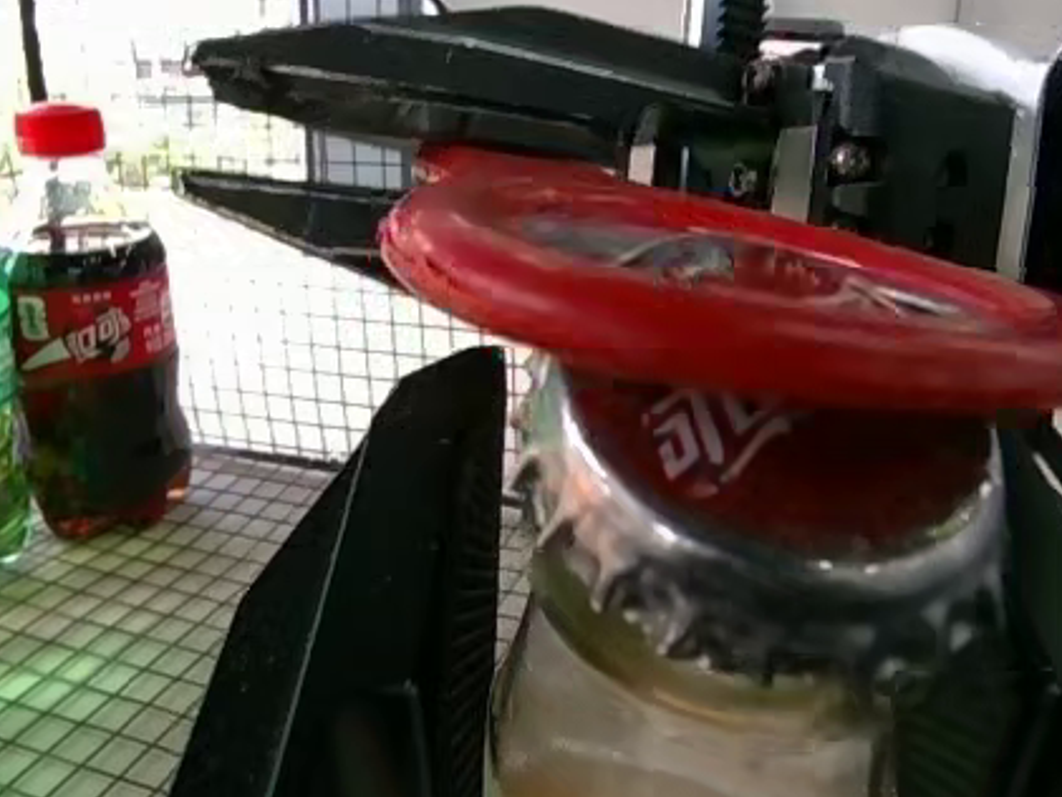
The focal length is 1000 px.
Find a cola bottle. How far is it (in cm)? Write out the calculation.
Location: (81, 263)
Edges: (56, 105), (123, 523)
Apparent span = √((123 - 56)² + (523 - 105)²) = 423 px
Physical span ≈ 15.4 cm
Depth = focal length × physical span / apparent span = 1000 × 15.4 / 423 = 36.4 cm
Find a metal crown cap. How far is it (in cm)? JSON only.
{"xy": [770, 541], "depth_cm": 6.1}
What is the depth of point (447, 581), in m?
0.068
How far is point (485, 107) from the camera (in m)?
0.115
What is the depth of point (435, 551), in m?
0.069
